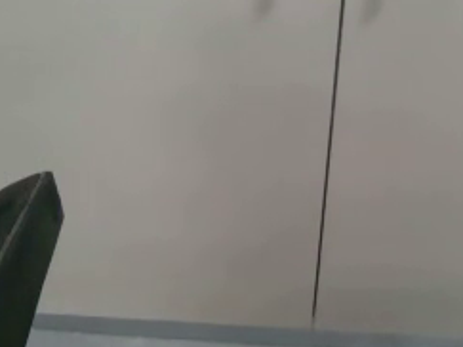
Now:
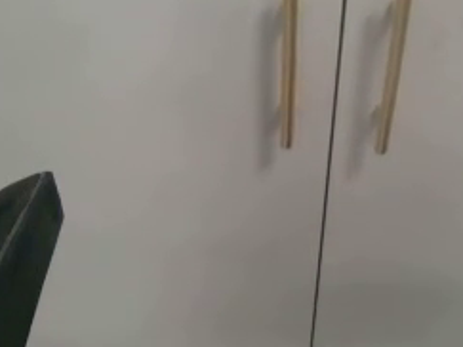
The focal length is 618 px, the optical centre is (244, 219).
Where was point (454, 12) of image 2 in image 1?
out of view
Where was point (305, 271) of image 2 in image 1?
[313, 162]
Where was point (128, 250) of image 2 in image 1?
[105, 138]
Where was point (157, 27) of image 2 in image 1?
out of view
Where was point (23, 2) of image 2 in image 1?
out of view
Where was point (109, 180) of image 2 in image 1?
[79, 38]
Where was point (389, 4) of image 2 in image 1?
out of view
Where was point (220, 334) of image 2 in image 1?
[213, 251]
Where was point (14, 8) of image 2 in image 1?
out of view
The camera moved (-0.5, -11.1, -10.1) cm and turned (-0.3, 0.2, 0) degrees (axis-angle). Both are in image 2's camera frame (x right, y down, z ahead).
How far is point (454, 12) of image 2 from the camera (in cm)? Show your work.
Match in image 1: out of view, so can't triangulate
Estimated depth ≈ 44.9 cm
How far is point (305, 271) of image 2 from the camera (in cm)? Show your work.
Match in image 1: (313, 162)
Lens distortion: small
Without the rotation = (313, 162) rotated by (0.3, -0.2, 0) degrees = (311, 159)
Disparity in y = 159 − 271 = -112 px
Pixels from centre = 159 − 219 = -60 px
Depth = (focal length × move down − pixels from centre × move ahead) / disparity = (618 × (-11.1) − (-60) × (-10.1)) / (-112) = (-6859.8 − 606) / (-112) = -7465.8 / (-112) = 66.7 cm
